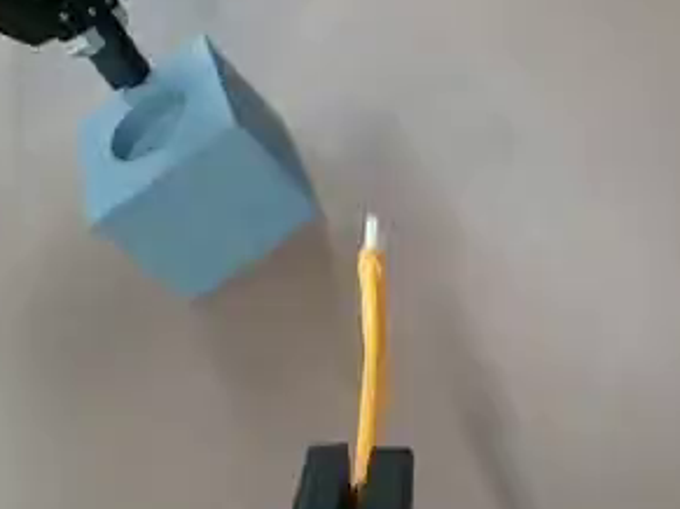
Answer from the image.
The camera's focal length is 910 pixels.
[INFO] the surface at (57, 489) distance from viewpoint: 0.483 m
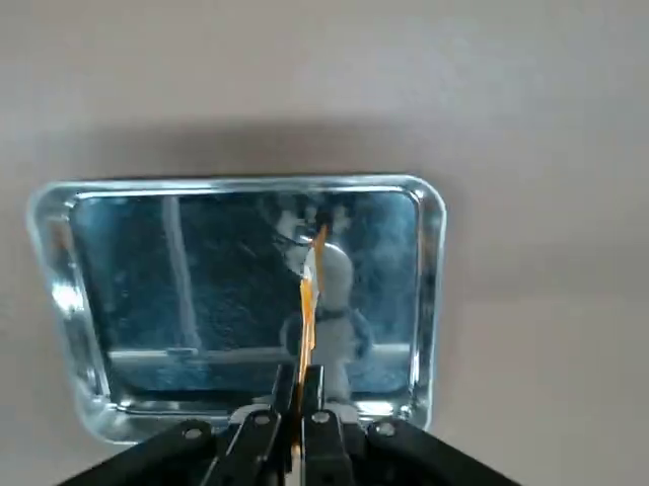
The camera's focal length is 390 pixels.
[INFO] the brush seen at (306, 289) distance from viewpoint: 0.190 m
